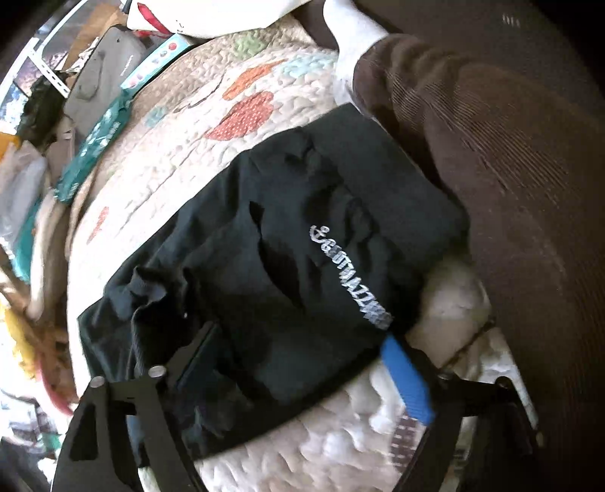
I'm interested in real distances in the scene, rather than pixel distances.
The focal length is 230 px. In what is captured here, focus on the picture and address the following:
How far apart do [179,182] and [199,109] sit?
152 millimetres

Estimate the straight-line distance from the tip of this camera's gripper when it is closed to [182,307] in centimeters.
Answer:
7.6

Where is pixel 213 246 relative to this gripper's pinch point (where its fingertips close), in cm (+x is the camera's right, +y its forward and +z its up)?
(-5.4, 0.8, 4.5)

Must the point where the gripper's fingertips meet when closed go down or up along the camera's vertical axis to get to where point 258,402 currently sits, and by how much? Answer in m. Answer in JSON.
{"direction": "down", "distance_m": 0.043}

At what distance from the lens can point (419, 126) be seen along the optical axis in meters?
0.101

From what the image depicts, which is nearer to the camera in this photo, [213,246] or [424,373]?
[424,373]

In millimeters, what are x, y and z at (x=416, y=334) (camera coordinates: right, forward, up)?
(59, 101, -36)

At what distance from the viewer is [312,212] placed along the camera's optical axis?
0.372 ft

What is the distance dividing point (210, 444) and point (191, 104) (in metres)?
0.461

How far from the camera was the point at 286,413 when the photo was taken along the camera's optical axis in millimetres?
113

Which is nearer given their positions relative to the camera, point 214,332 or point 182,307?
point 214,332

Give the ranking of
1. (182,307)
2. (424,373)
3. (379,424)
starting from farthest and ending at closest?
(182,307), (379,424), (424,373)

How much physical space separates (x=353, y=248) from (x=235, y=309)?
0.234ft

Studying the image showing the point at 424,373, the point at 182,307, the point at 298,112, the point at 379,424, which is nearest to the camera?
the point at 424,373

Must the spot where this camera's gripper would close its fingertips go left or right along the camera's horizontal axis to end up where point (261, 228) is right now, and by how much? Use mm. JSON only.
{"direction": "left", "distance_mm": 22}

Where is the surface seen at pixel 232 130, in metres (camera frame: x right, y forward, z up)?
(-0.077, 0.230, 0.150)

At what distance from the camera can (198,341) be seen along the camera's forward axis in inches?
3.52

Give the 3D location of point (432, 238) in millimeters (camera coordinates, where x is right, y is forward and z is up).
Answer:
(61, 93, 10)

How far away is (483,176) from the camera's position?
0.223ft

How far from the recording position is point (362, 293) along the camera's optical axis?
99mm

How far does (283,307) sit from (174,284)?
0.078 m

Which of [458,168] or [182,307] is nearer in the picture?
[458,168]

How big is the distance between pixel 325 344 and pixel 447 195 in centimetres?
9.2

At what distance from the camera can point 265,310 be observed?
11.8cm

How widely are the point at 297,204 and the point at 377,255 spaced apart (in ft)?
0.156

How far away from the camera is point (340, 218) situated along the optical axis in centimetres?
10.9

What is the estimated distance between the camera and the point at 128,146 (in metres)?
0.381
